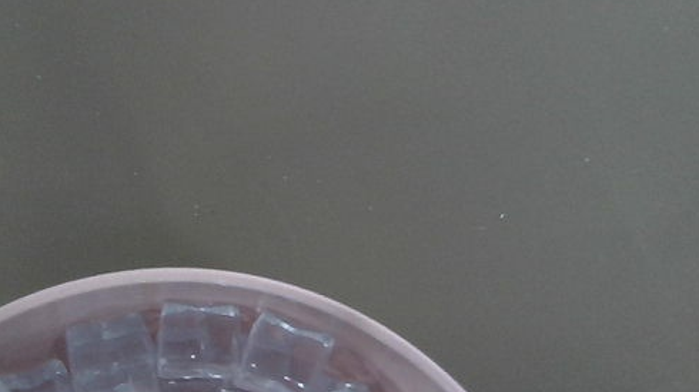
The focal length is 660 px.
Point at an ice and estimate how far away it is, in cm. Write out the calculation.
Pixel: (200, 339)
Edges: (157, 339), (240, 341)
Span in the image = √((240 - 157)² + (341 - 339)²) = 83 px
Real span ≈ 2.6 cm
Depth = focal length · real span / span in the image = 660 · 2.6 / 83 = 20.7 cm
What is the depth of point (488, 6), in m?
0.27
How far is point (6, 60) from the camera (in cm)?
27.1
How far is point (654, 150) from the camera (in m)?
0.27
